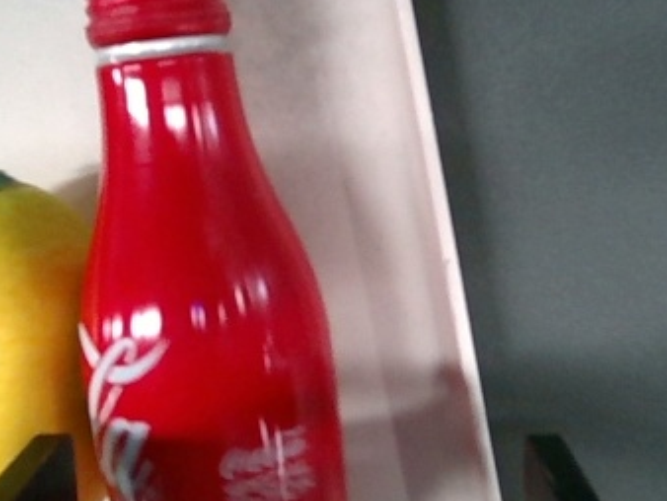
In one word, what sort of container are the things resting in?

Tray

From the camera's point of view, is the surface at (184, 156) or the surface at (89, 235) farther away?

the surface at (89, 235)

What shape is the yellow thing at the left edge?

Rounded, with curved sides

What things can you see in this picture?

There is a red bottle with white lettering and a rounded yellow object in a pale tray, on a dark grey surface, with dark gripper tips at the bottom corners.

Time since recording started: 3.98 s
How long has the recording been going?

3.98 seconds

